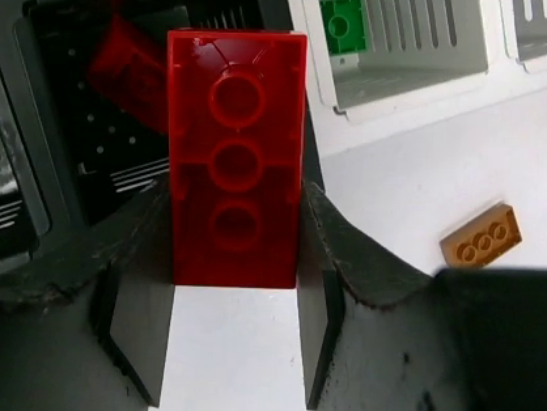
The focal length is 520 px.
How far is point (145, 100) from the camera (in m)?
0.249
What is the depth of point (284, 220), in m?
0.125
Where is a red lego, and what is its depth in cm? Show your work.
Pixel: (236, 81)
Opposite edges: (231, 286), (237, 31)
Apparent size = sqrt((237 - 231)^2 + (286 - 31)^2) = 255 px
Actual size: about 6.2 cm
Distance from the camera = focal length * actual size / apparent size = 520 * 6.2 / 255 = 12.6 cm
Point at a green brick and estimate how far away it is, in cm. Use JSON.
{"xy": [343, 15], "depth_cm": 29.4}
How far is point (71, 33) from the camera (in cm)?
25.0
